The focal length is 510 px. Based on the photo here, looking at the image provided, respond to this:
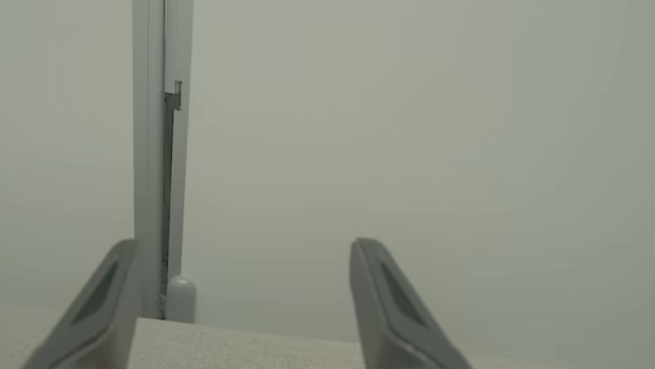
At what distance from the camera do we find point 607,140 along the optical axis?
0.667 metres

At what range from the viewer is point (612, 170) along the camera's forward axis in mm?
679

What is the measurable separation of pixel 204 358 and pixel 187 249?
1.178 ft

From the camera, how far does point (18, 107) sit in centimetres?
59.7

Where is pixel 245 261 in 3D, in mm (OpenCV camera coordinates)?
(-113, 105, 687)

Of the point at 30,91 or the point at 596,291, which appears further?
the point at 596,291

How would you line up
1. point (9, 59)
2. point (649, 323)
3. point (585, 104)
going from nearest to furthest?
point (9, 59) → point (585, 104) → point (649, 323)

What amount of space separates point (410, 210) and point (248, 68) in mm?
272

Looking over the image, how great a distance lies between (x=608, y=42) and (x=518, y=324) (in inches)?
14.53

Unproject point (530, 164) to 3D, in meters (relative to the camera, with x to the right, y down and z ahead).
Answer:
(0.242, -0.023, 0.670)

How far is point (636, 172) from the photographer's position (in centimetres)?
68.2

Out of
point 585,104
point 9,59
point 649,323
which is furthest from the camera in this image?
point 649,323

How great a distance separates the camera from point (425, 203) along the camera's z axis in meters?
0.677

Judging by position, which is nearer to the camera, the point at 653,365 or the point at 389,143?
the point at 389,143

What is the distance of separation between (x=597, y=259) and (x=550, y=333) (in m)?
0.119

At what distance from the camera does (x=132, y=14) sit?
1.896 feet

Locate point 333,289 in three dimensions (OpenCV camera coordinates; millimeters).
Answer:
(6, 144, 706)

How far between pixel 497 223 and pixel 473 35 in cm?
23.5

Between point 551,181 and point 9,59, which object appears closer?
point 9,59

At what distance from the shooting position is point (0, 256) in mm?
655

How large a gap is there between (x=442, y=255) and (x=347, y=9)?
0.333 m

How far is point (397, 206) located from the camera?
675 millimetres

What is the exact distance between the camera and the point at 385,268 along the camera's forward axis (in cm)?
9.6
